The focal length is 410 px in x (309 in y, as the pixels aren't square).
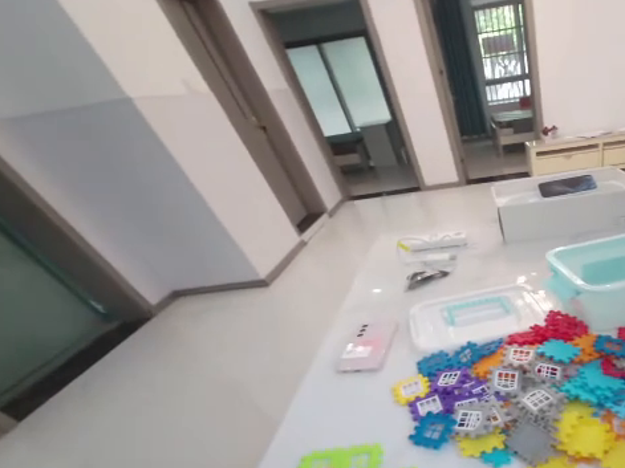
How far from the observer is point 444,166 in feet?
13.65

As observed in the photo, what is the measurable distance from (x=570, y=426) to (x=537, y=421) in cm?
3.7

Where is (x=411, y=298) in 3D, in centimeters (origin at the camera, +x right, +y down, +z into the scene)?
(17.9, 15.8, 78.8)

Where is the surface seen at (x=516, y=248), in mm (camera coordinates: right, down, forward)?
(464, 26, 907)

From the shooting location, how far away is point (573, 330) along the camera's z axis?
1.646 ft

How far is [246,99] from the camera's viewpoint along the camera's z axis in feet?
12.51

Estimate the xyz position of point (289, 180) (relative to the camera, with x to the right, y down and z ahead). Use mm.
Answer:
(-154, -618, 4295)

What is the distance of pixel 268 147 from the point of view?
12.994 feet

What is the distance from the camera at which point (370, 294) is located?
0.88 metres

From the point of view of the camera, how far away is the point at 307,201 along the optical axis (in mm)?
4535

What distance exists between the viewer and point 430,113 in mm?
4013

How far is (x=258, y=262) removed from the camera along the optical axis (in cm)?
321.2

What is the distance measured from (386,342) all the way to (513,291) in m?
0.26

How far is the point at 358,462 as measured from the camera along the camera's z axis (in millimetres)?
444
